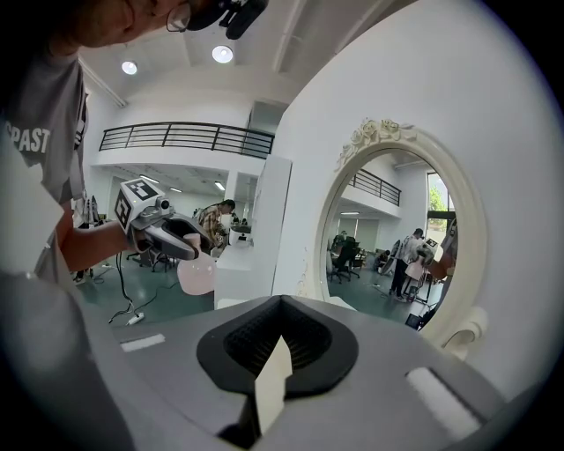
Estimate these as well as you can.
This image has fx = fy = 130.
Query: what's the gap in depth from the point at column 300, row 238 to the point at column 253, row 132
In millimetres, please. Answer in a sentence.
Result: It's 2476 millimetres deeper.
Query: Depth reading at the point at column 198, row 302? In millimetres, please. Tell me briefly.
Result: Depth: 1569 millimetres.
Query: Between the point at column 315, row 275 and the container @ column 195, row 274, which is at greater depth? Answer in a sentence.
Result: My answer is the point at column 315, row 275.
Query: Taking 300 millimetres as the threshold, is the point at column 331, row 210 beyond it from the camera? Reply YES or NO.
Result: YES
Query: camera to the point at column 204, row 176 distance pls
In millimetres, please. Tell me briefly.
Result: Looks like 3770 millimetres.
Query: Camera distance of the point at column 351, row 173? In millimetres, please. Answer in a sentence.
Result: The camera is 439 millimetres from the point at column 351, row 173.
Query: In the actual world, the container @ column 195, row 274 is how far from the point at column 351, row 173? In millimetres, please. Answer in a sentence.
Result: My estimate is 548 millimetres.
